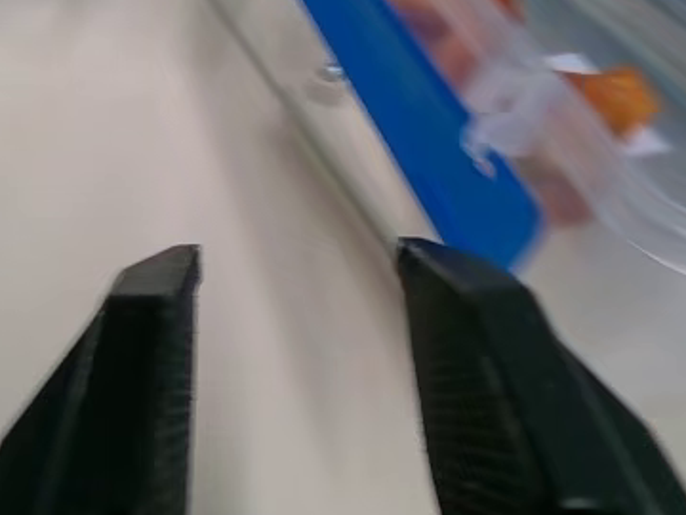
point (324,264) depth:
0.224 meters
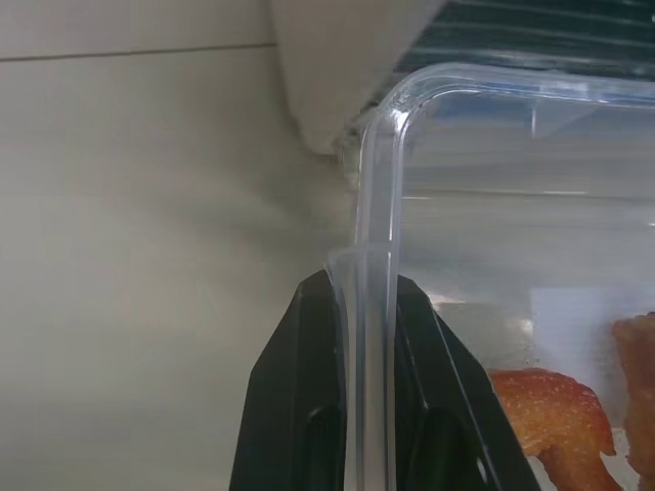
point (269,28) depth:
0.197 meters
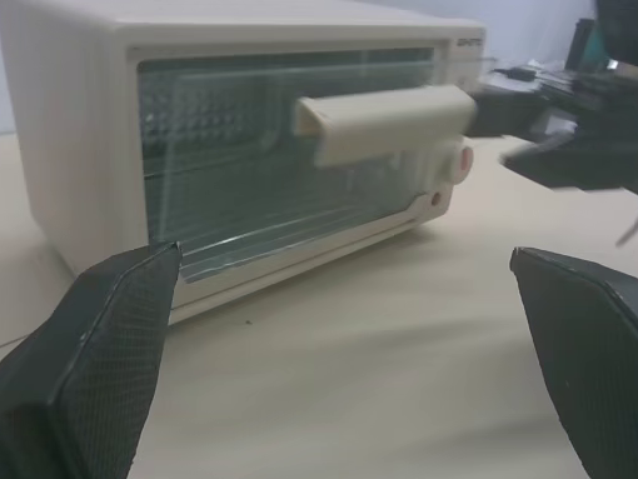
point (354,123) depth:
0.245 meters
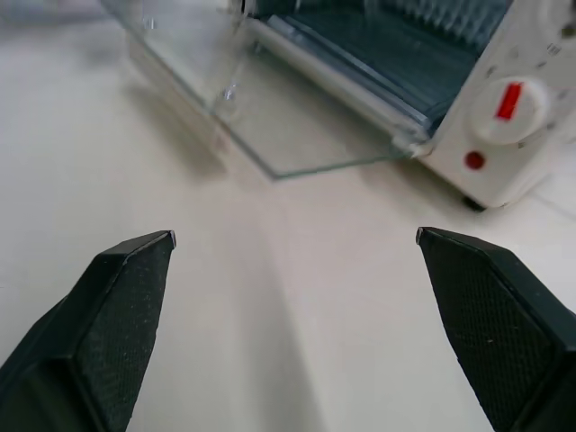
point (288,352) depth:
0.157 meters
